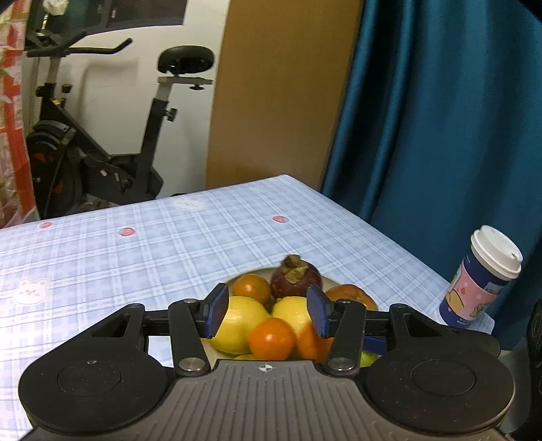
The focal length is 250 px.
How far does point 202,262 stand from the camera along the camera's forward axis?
0.33 meters

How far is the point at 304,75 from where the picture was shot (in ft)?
1.67

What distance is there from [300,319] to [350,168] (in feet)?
1.74

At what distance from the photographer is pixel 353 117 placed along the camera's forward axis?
1.859ft

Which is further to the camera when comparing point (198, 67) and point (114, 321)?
point (198, 67)

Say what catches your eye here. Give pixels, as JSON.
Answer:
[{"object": "piled fruit plate", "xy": [332, 284]}]

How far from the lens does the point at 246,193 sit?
1.725 feet

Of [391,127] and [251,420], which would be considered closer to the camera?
[251,420]

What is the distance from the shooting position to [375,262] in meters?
0.40

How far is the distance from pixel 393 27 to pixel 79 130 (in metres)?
1.15

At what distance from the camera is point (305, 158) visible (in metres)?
0.64

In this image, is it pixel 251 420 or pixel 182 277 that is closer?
pixel 251 420

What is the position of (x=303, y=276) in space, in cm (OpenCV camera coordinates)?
(3.4, 5.0, 25.3)

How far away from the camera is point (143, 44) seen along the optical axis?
32.70 inches

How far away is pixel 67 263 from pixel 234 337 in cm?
26.2

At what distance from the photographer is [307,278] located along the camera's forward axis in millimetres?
255

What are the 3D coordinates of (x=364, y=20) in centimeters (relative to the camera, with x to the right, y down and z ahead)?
(23.2, -50.9, 43.0)

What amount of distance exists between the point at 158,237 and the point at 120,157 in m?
0.74
